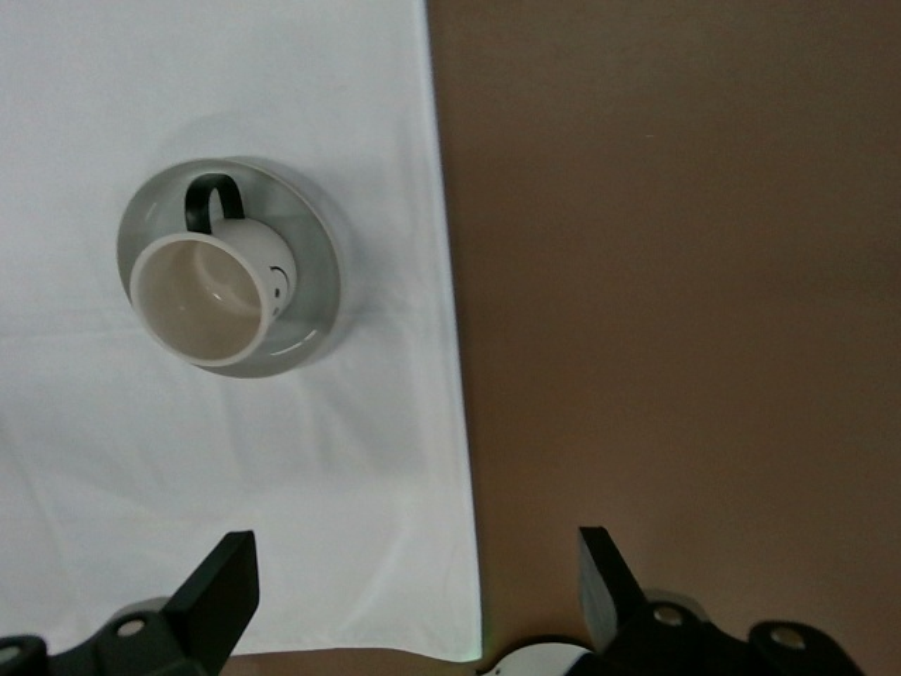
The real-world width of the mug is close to 9 centimeters.
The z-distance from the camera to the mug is 45 centimeters.
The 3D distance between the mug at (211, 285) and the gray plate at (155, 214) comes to 7 centimeters.
